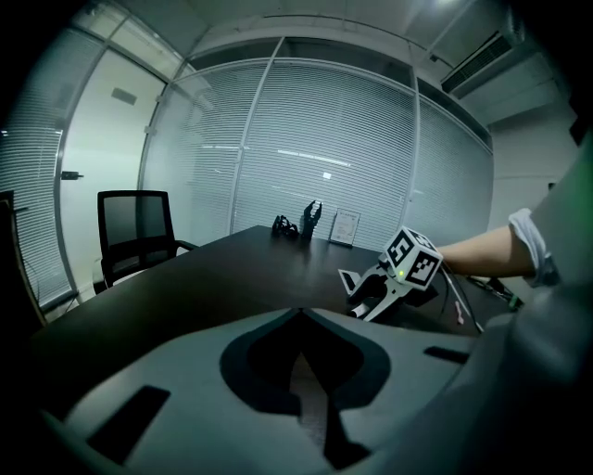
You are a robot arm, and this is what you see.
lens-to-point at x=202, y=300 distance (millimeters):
261
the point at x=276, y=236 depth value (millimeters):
912
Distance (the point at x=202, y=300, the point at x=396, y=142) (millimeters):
1474
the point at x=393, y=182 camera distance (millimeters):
921
